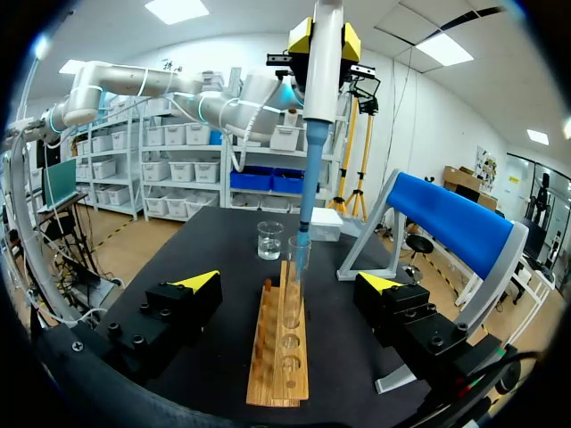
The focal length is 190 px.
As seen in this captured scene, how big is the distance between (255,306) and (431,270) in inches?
87.01

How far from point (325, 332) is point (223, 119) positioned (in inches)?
19.31

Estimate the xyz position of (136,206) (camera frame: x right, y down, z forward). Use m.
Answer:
(-2.118, -0.027, 1.965)

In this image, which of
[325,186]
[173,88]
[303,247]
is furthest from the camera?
[325,186]

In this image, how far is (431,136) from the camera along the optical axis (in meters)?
2.206

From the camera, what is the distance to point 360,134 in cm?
218.1

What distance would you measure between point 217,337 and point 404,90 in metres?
3.171

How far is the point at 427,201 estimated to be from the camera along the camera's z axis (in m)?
0.231

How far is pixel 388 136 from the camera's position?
7.255ft

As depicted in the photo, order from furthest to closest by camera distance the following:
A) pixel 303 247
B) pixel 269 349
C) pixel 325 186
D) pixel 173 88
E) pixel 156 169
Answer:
pixel 325 186 → pixel 156 169 → pixel 173 88 → pixel 269 349 → pixel 303 247

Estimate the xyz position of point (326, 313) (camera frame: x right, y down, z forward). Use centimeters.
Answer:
(7.0, 20.1, 31.6)

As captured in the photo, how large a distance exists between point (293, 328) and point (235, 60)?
2740 millimetres

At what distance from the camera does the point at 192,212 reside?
74.96 inches

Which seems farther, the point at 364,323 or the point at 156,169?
the point at 156,169

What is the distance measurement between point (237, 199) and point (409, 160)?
97.80 inches

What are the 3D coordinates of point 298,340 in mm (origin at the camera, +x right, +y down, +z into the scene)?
(11, 156, 183)

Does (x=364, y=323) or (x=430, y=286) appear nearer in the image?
(x=364, y=323)

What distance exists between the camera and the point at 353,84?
135.2 cm

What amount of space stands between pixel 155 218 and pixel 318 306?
8.441ft

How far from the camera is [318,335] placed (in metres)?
0.265

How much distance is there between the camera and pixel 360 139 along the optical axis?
86.79 inches

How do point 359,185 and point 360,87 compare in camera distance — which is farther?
point 359,185

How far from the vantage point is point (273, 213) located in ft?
2.481
